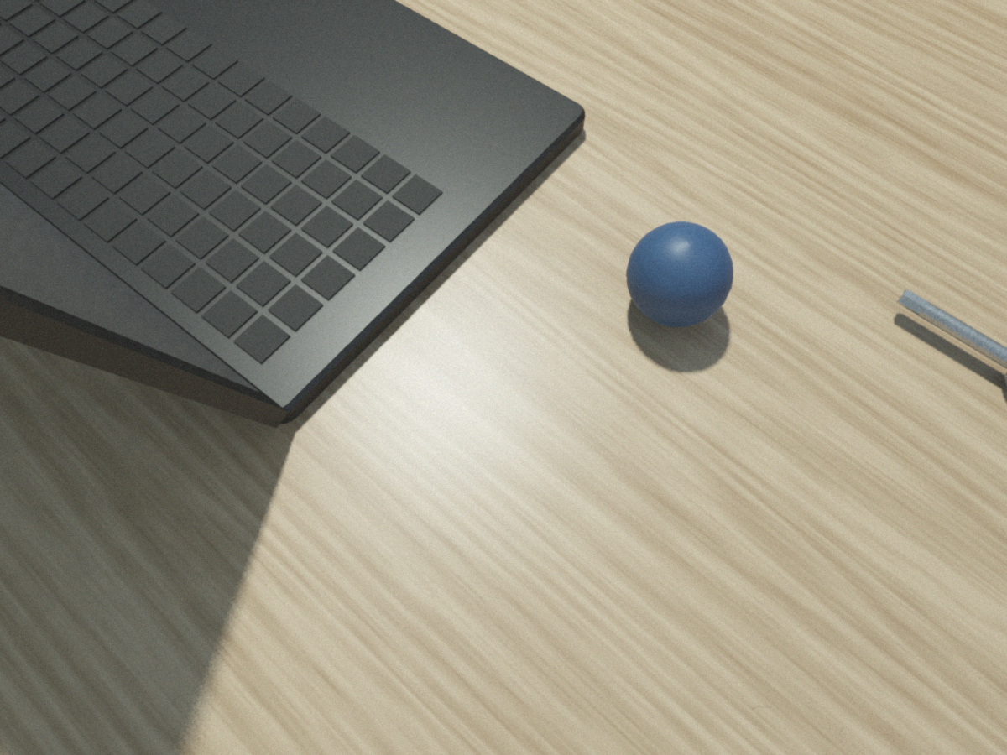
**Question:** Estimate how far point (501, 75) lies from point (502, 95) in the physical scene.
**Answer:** Around 1.4 cm

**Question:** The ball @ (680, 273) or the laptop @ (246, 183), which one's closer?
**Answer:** The ball

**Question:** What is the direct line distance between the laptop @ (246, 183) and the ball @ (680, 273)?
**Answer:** Around 19.6 cm

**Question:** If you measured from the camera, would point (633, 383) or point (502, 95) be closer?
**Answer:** Point (633, 383)

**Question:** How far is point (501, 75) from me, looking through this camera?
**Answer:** Around 38.3 cm

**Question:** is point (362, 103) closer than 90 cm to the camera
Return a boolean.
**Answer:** True

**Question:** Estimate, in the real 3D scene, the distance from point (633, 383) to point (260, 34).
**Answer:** Around 26.1 cm

